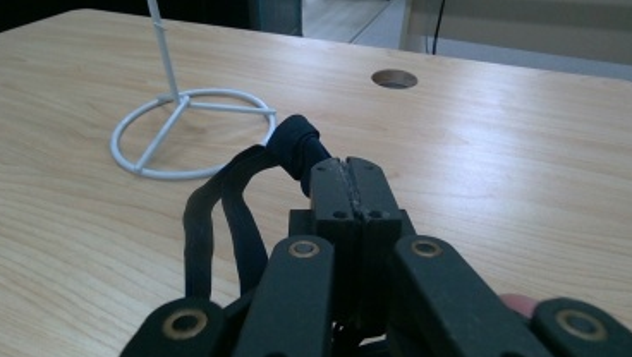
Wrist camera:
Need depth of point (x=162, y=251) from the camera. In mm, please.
222 mm
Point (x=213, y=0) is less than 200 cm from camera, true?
yes
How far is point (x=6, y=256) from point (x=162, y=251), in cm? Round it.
9 cm
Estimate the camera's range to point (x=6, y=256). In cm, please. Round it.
22 cm
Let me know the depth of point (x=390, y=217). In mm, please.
81 mm
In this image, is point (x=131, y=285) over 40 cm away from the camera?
no
